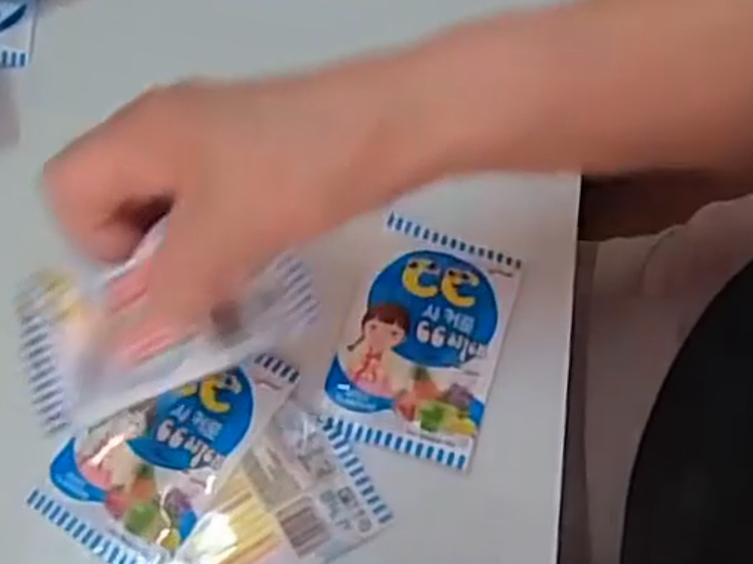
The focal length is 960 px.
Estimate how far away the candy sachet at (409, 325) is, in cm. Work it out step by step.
Edge pixels: (451, 236), (391, 451)
Physical span: about 9.5 cm
Span in pixels = sqrt((451 - 391)^2 + (451 - 236)^2) = 223 px
Depth = focal length * physical span / span in pixels = 960 * 9.5 / 223 = 40.9 cm
